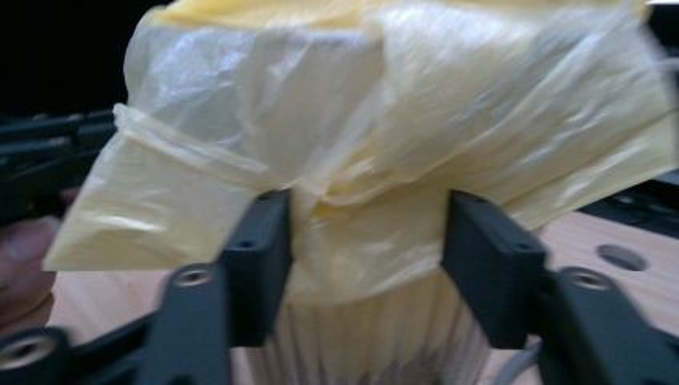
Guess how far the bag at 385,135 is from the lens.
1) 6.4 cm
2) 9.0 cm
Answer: 2
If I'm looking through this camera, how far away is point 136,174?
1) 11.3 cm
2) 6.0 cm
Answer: 1
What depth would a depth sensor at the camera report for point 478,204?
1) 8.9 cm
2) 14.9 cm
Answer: 1
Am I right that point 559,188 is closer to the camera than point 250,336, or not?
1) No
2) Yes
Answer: 1
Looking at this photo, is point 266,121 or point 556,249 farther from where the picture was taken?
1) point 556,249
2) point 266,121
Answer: 1
